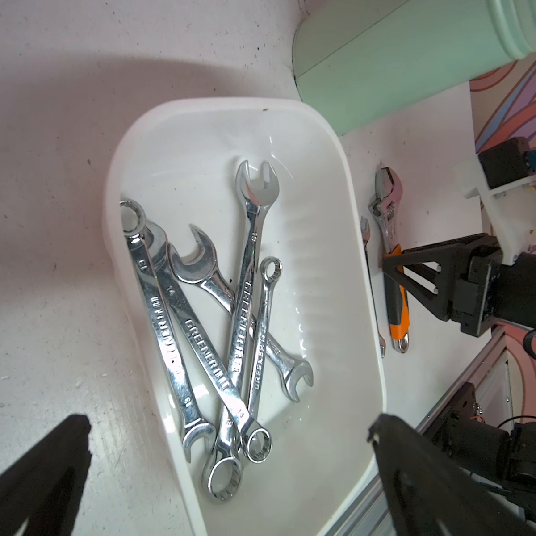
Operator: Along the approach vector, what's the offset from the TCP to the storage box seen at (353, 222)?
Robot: Roughly 140 millimetres.
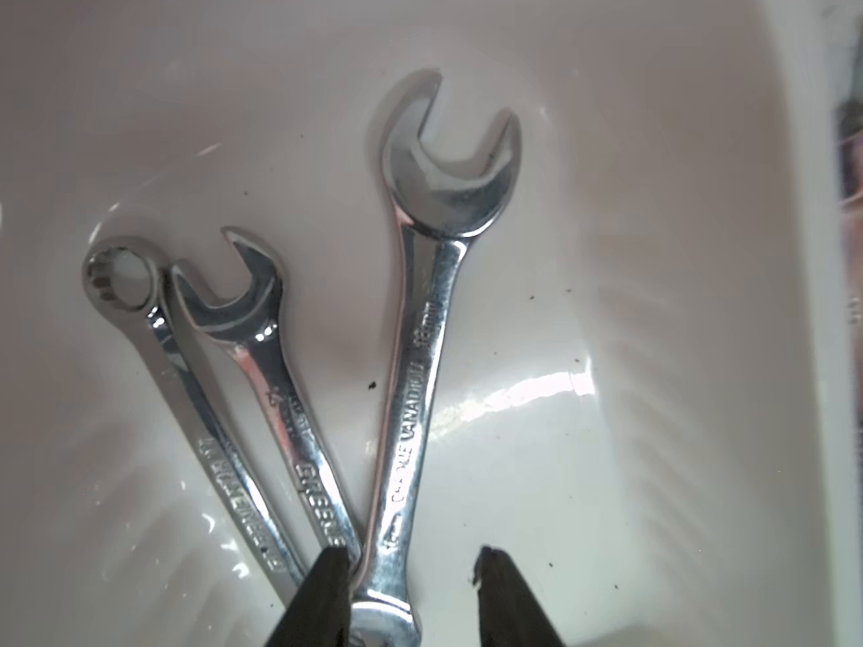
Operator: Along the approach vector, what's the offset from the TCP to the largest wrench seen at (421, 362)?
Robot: Roughly 49 millimetres.
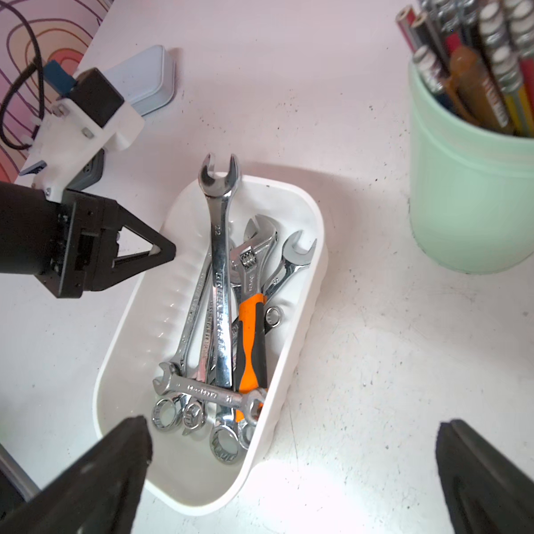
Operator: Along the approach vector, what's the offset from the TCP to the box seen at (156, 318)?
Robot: Roughly 188 millimetres.
